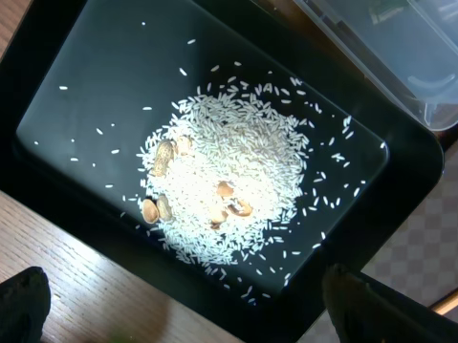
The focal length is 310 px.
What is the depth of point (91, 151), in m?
0.24
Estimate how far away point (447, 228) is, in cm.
24.1
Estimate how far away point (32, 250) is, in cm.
26.1
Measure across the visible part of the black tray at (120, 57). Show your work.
Actual span ≈ 27.1 cm
Edges: (19, 28), (373, 252)
Apparent span = √((373 − 19)² + (252 − 28)²) = 419 px
